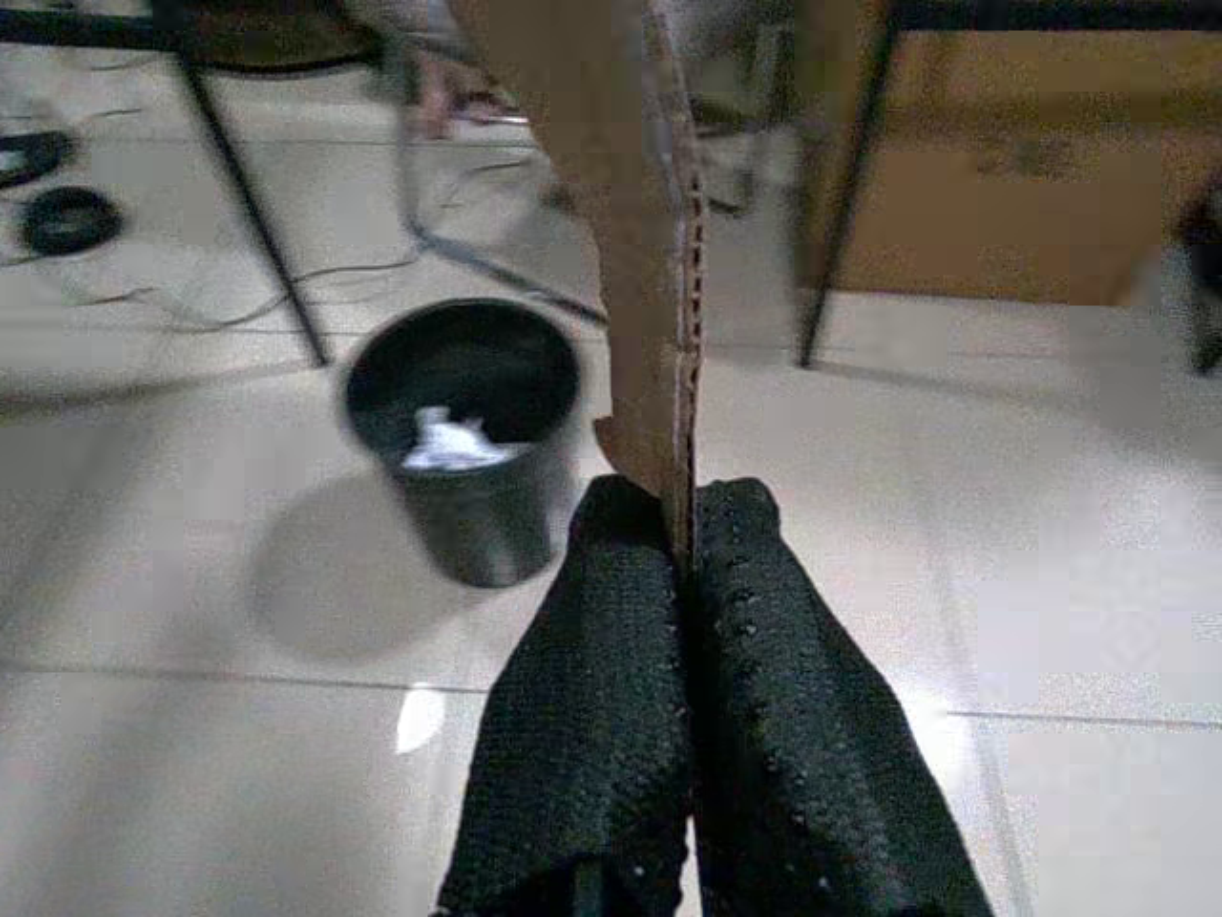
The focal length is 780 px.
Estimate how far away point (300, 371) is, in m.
1.100
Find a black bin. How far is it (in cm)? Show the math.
Position in the image: (489, 362)
Endpoints: (416, 313), (555, 539)
Size in pixels = sqrt((555 - 416)**2 + (539 - 313)**2) = 265 px
Real size ~ 28.5 cm
Depth = focal length * real size / size in pixels = 780 * 28.5 / 265 = 83.9 cm
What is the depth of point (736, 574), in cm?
7.0
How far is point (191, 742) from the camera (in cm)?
80.6
